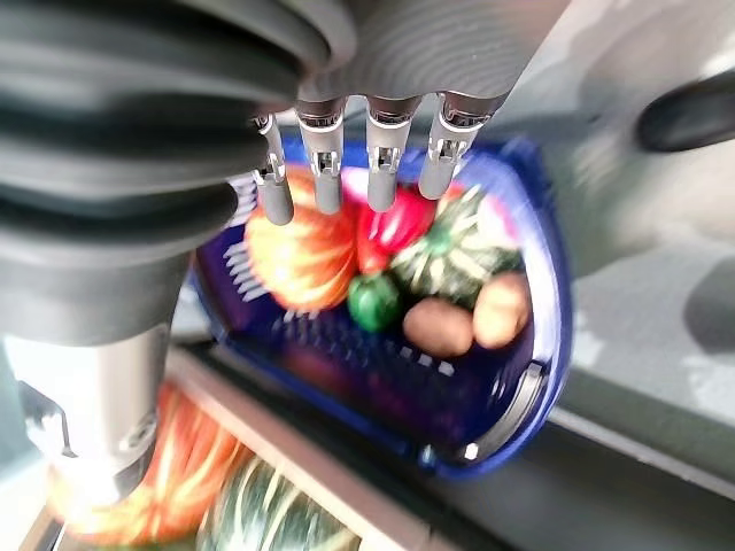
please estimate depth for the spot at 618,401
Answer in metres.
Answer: 0.606 m
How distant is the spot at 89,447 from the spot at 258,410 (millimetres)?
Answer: 384 mm
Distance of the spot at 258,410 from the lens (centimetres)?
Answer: 43.1 cm
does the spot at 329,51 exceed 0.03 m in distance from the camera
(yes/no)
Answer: yes
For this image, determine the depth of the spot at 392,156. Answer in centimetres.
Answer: 14.5 cm
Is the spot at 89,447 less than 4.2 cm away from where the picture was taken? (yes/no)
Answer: no
